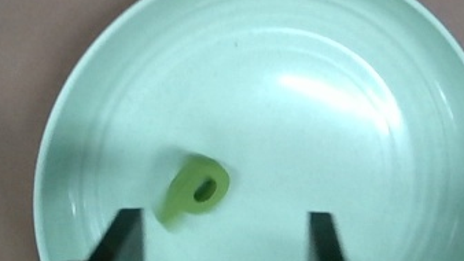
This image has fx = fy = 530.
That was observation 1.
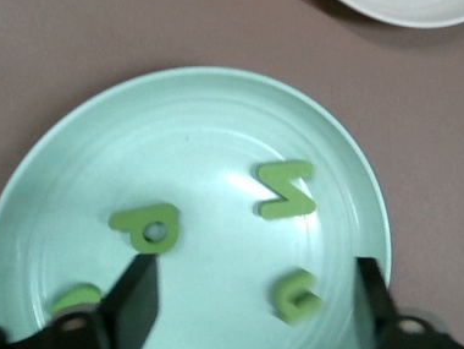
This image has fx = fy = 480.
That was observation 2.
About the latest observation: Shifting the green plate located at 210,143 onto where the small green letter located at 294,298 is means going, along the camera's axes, 44 mm right, 85 mm down and 10 mm forward.
